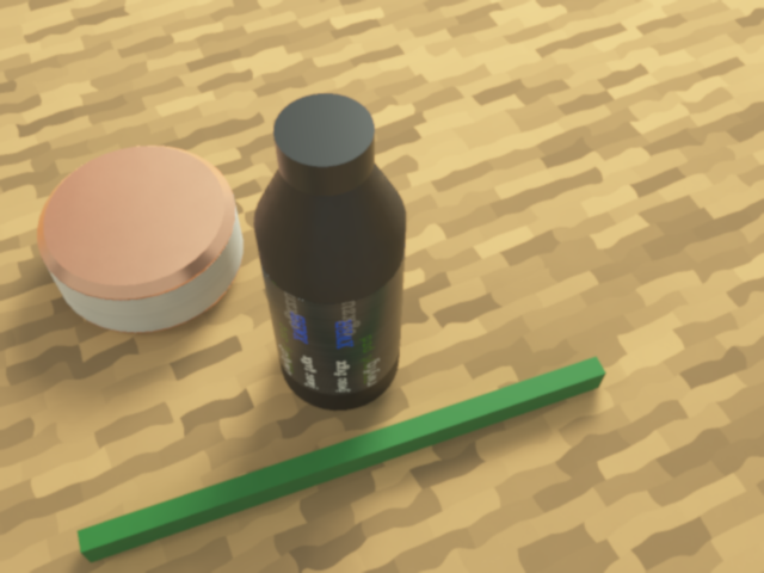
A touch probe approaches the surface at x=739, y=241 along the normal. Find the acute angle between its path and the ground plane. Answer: 90 deg.
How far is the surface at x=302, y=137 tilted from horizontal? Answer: 0 deg.
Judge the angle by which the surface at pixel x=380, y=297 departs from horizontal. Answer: 90 deg.
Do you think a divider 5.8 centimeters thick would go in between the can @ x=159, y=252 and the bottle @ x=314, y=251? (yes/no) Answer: No.
